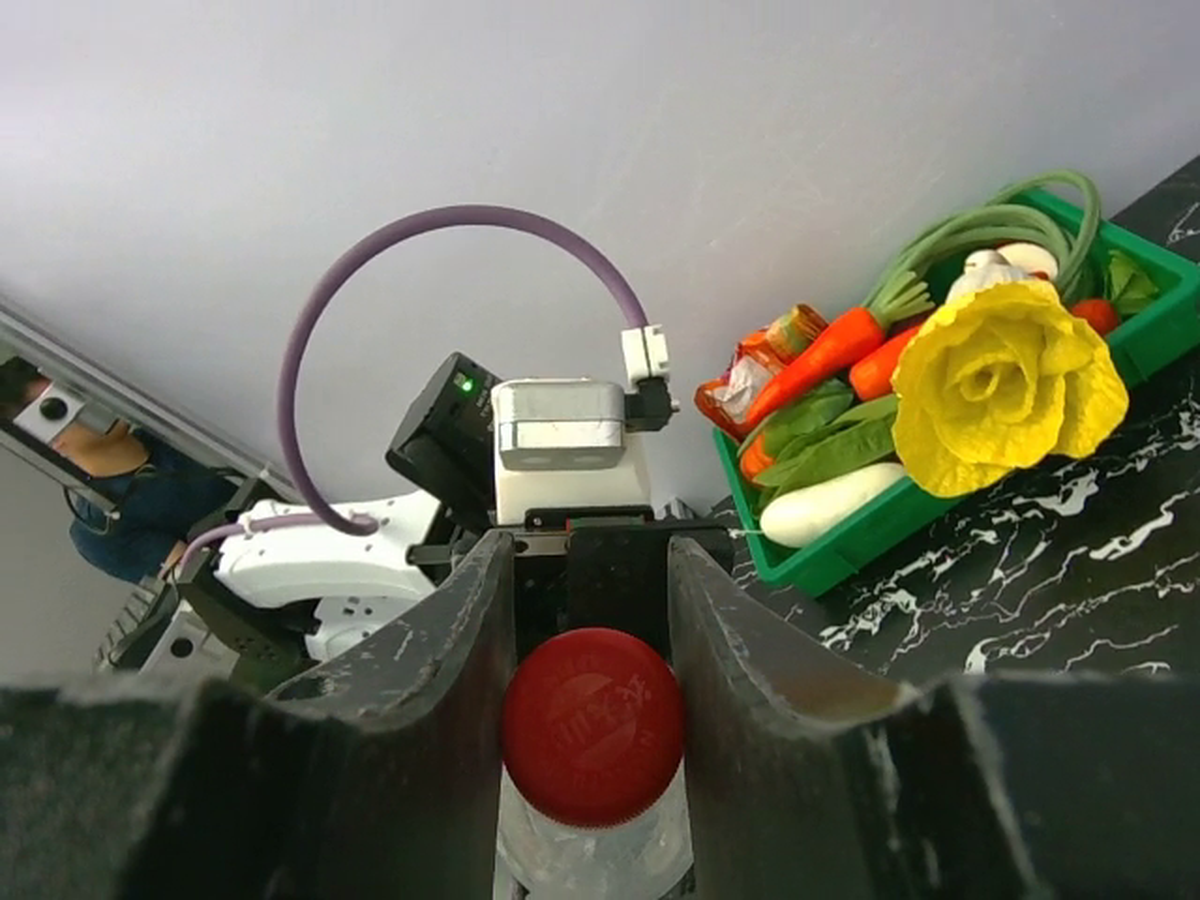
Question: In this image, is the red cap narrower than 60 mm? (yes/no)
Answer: Yes.

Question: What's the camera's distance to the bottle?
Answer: 108 mm.

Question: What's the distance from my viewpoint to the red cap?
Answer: 113 mm.

